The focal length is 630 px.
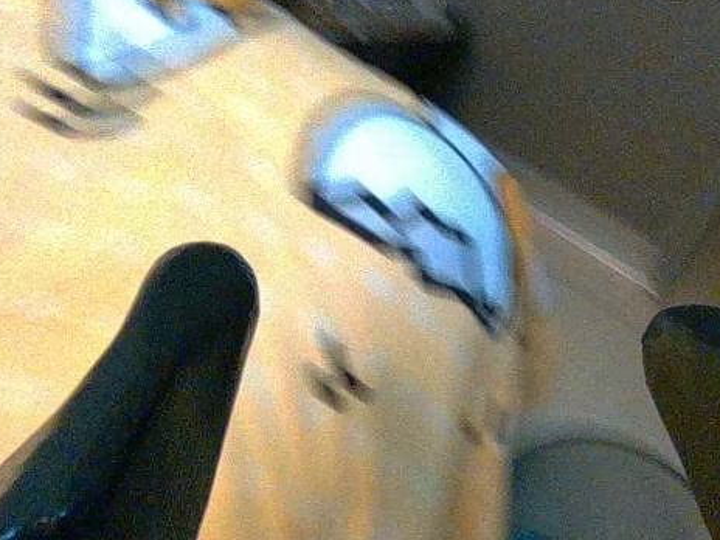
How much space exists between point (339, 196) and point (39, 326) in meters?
0.108

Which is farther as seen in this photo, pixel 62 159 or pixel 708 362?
pixel 62 159

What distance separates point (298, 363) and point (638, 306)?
0.969 meters

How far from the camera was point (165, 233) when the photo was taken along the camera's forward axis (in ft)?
0.691

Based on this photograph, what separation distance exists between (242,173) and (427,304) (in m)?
0.082

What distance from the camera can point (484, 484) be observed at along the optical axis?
0.257 m

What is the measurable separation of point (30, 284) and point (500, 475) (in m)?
0.191

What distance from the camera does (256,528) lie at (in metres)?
0.175

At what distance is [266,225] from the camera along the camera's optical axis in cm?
22.2

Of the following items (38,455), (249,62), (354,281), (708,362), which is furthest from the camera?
(249,62)

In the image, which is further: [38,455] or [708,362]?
[708,362]

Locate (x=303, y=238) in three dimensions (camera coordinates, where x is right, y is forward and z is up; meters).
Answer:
(-0.019, 0.223, 0.011)

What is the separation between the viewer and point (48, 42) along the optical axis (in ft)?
0.846

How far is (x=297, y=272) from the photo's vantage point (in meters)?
0.215

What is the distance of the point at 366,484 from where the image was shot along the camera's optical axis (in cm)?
20.3

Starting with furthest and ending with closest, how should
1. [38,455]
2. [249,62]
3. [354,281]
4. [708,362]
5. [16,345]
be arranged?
[249,62] → [354,281] → [16,345] → [708,362] → [38,455]

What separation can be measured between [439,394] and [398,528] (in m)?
0.047

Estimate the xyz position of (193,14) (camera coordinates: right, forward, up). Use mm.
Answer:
(-73, 285, 112)

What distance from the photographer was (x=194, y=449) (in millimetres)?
81

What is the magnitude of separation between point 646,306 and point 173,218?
988mm

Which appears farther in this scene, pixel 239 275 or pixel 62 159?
pixel 62 159

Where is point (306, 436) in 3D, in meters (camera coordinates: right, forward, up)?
(-0.016, 0.191, -0.050)

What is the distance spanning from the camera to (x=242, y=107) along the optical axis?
0.254 m
